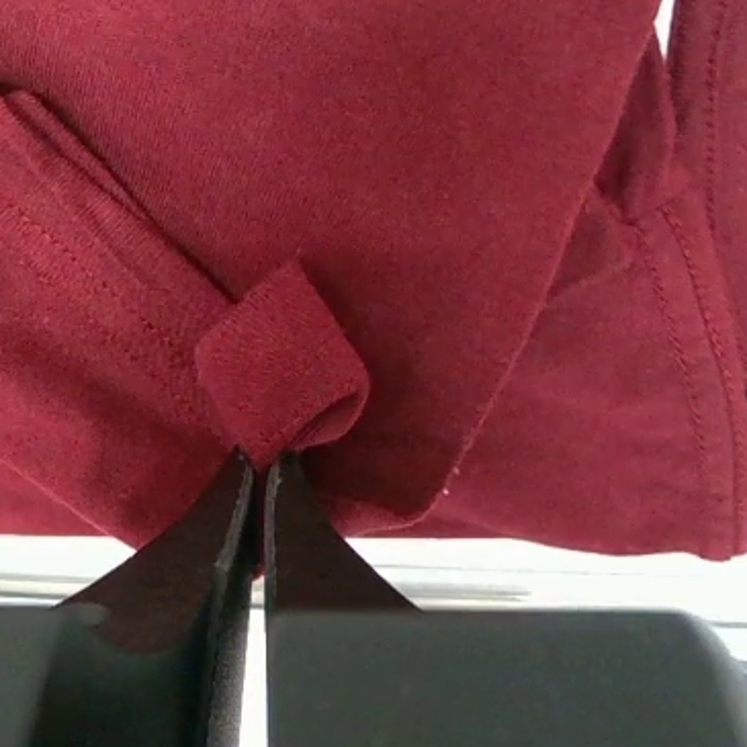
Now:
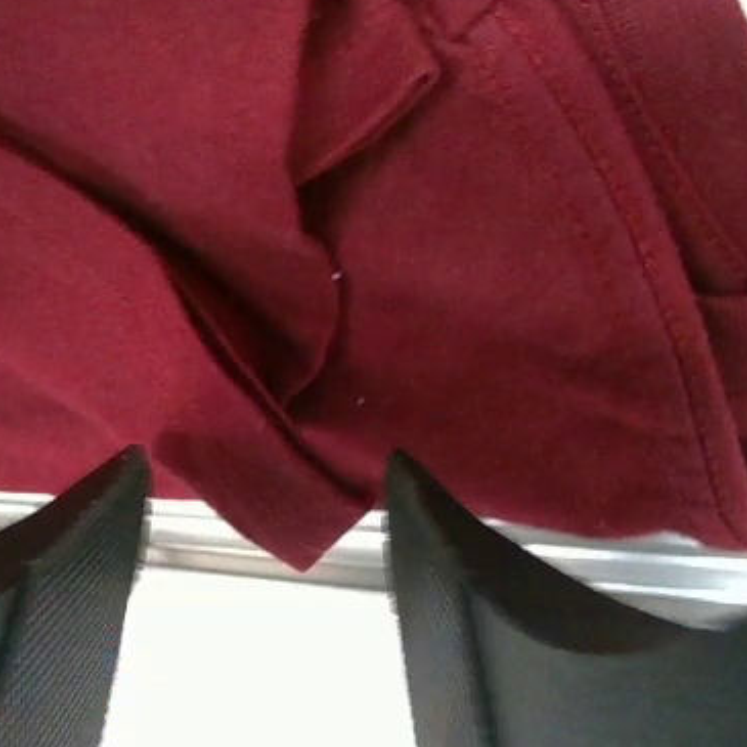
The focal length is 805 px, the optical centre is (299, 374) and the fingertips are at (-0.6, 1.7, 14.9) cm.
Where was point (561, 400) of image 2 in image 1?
[624, 469]
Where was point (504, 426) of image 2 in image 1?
[570, 476]
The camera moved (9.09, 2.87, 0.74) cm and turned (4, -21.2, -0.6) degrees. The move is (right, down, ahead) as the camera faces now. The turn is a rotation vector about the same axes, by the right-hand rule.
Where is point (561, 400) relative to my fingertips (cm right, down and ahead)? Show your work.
In image 1: (624, 469)
Lens distortion: small
With the camera's turn undone = (624, 469) rotated by (-4, 21.2, 0.6) degrees = (1061, 568)
Parallax in x = 1061 − 561 = 500 px
Pixels from centre = 1061 − 299 = 762 px
Depth = (focal length × move right − pixels from centre × move ahead) ÷ parallax = (805 × 9.09 − 762 × 0.74) ÷ 500 = (7317.45 − 563.88) ÷ 500 = 6753.57 ÷ 500 = 13.5 cm
Right of the camera = (x − centre x) × depth ÷ focal length = (561 − 299) × 13.5 ÷ 805 = 4.4 cm
Down from the camera = (y − centre y) × depth ÷ focal length = (400 − 374) × 13.5 ÷ 805 = 0.4 cm
From the fingertips = (right, down, depth) − fingertips = (4.4, 0.4, 13.5) − (-0.6, 1.7, 14.9) = (5.0, -1.3, -1.4) cm
Between the fingers? no
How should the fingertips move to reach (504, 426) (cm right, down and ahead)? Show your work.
In image 1: (570, 476)
Lens distortion: small
With the camera's turn undone = (570, 476) rotated by (-4, 21.2, 0.6) degrees = (975, 571)
Parallax in x = 975 − 504 = 471 px
Pixels from centre = 975 − 299 = 676 px
Depth = (focal length × move right − pixels from centre × move ahead) ÷ parallax = (805 × 9.09 − 676 × 0.74) ÷ 471 = (7317.45 − 500.24) ÷ 471 = 6817.21 ÷ 471 = 14.5 cm
Right of the camera = (x − centre x) × depth ÷ focal length = (504 − 299) × 14.5 ÷ 805 = 3.7 cm
Down from the camera = (y − centre y) × depth ÷ focal length = (426 − 374) × 14.5 ÷ 805 = 0.9 cm
From the fingertips = (right, down, depth) − fingertips = (3.7, 0.9, 14.5) − (-0.6, 1.7, 14.9) = (4.3, -0.8, -0.4) cm
Between the fingers? maybe
